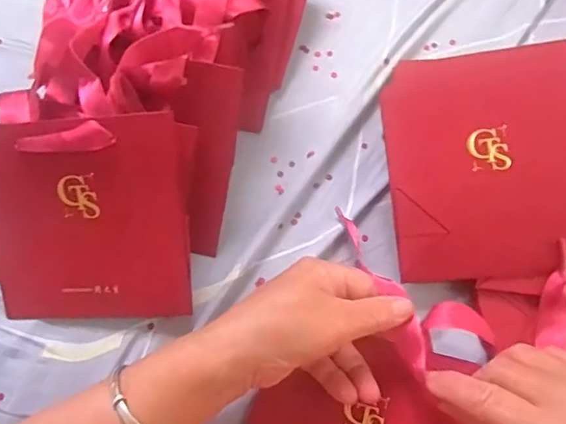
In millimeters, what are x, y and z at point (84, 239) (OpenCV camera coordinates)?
(-138, 19, 326)

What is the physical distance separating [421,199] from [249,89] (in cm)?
16.8

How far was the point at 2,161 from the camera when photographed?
316 millimetres

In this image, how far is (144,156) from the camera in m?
0.310

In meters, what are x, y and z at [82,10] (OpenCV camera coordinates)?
(-0.143, -0.143, 0.342)

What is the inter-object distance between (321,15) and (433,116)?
17.8cm

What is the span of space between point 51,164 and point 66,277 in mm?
80

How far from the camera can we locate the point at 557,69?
382 millimetres

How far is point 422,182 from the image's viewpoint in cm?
34.3

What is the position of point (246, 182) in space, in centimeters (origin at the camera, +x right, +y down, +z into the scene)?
(-3.0, -2.4, 39.2)

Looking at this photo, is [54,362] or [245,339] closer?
[245,339]

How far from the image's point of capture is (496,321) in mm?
338

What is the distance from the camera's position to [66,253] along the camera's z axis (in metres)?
0.328

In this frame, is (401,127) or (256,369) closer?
(256,369)

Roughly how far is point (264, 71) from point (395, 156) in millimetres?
139

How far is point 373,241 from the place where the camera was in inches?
14.79

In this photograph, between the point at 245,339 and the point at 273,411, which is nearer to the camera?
the point at 245,339

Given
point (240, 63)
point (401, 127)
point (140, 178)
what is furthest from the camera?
point (240, 63)

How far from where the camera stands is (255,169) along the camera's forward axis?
397mm

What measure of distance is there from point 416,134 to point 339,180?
0.237 ft

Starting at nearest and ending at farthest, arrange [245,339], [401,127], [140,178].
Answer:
[245,339], [140,178], [401,127]

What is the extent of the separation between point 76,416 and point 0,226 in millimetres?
154

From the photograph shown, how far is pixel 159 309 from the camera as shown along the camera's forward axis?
0.335 metres
